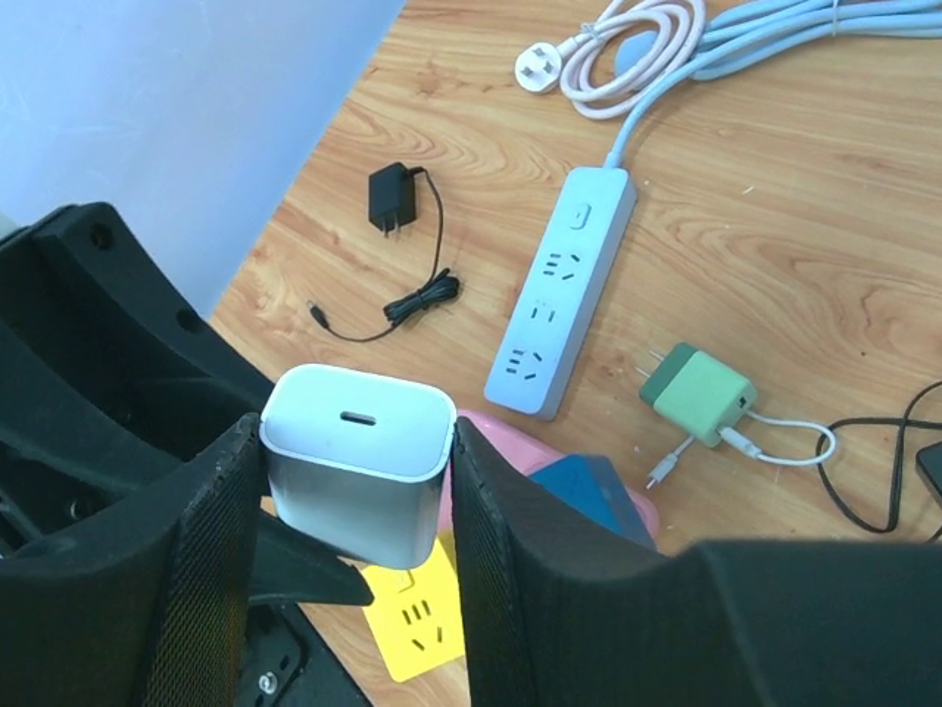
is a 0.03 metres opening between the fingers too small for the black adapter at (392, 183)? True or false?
True.

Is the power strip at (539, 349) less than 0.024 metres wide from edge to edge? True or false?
False.

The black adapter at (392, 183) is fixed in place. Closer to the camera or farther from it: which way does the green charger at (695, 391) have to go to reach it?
farther

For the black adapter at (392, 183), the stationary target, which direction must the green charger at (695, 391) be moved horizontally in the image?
left

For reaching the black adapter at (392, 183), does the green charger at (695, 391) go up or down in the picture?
up

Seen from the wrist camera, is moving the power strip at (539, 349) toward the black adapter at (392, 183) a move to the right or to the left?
left

